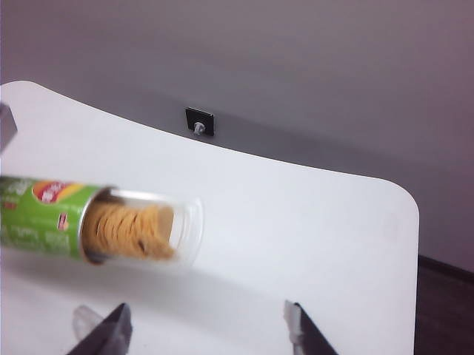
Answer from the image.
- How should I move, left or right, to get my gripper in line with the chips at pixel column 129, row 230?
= left
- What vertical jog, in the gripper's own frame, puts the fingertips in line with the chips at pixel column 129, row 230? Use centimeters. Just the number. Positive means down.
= 9.1
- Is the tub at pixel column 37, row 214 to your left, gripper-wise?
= yes
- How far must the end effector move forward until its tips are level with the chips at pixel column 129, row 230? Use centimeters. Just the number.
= 13.7
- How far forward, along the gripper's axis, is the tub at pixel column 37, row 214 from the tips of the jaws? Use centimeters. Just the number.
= 14.5
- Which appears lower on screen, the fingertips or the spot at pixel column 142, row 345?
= the spot at pixel column 142, row 345
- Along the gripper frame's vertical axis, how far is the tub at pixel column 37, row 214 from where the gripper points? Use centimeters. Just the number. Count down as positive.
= 8.3
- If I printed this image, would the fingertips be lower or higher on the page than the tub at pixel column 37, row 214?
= lower
